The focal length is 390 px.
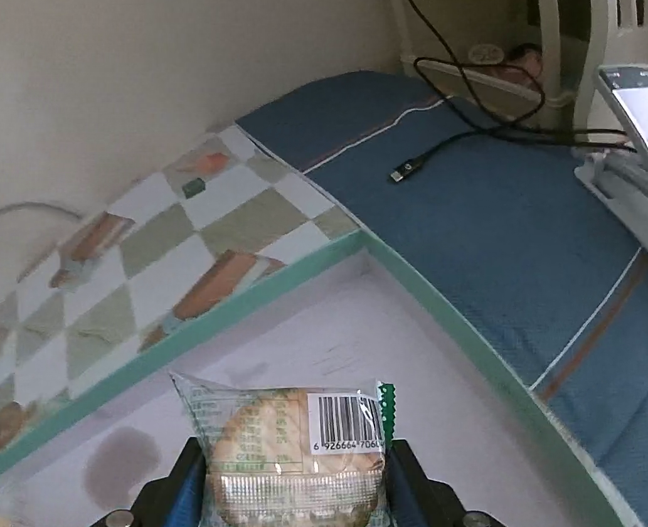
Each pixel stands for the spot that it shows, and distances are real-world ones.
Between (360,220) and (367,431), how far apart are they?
0.541 feet

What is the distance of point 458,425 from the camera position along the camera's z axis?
0.144 metres

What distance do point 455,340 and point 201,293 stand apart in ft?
0.508

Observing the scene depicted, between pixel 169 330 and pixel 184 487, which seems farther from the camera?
pixel 169 330

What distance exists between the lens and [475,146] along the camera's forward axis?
28.2cm

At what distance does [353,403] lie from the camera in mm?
106

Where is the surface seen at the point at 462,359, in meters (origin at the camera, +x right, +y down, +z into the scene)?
(0.061, 0.039, 0.156)

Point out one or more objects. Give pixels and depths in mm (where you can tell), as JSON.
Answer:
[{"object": "loose black cable", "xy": [408, 168]}, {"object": "white stand", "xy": [640, 209]}, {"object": "blue woven cloth", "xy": [505, 229], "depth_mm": 217}, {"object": "barcode", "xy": [348, 421], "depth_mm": 102}]

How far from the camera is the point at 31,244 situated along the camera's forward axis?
0.344m

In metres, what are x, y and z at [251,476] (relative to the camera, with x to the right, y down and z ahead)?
(-0.019, 0.056, 0.090)

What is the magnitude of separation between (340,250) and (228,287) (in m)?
0.078

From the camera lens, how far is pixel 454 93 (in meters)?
0.351

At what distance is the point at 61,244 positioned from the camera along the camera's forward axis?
338 mm

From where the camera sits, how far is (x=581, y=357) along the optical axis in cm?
15.2

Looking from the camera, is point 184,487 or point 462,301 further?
point 462,301

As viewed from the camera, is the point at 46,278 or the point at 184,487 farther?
the point at 46,278

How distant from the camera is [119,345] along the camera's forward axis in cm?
22.3

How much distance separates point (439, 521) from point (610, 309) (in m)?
0.166
